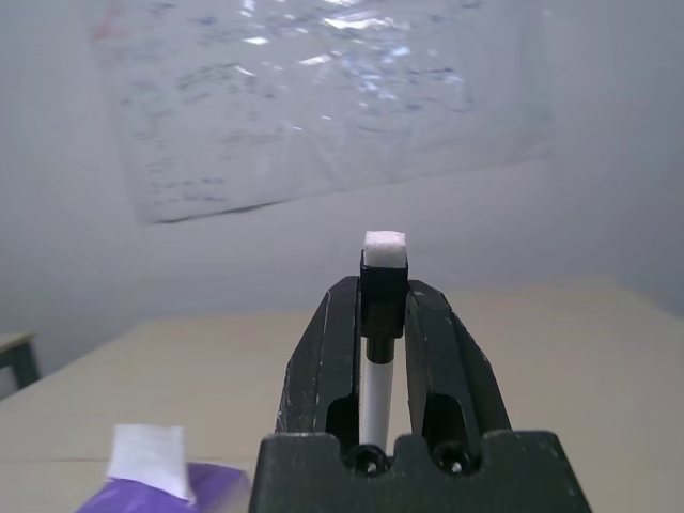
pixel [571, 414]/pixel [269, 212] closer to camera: pixel [571, 414]
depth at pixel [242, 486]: 0.36 metres
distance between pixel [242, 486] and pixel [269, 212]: 1.20 metres
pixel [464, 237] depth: 1.39 metres
